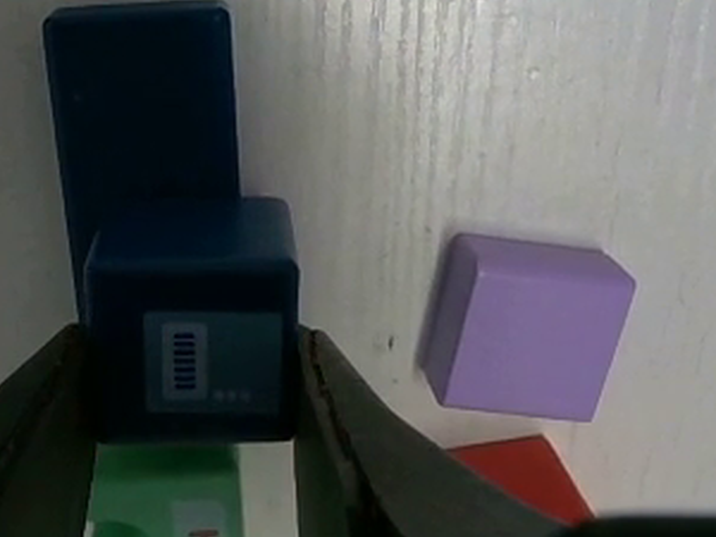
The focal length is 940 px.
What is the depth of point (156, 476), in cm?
15.7
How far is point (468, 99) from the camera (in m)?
0.17
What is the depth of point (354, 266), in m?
0.18
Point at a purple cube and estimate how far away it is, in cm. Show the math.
Pixel: (531, 323)
Edges: (430, 315), (620, 340)
Apparent size = sqrt((620 - 430)**2 + (340 - 315)**2) = 192 px
Physical size ~ 3.4 cm
Depth = focal length * physical size / apparent size = 940 * 3.4 / 192 = 16.6 cm
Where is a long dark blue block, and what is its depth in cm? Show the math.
Pixel: (139, 101)
Edges: (57, 157), (238, 142)
Apparent size = sqrt((238 - 57)**2 + (157 - 142)**2) = 182 px
Physical size ~ 3.0 cm
Depth = focal length * physical size / apparent size = 940 * 3.0 / 182 = 15.5 cm
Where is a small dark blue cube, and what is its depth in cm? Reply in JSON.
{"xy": [192, 340], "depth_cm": 13.1}
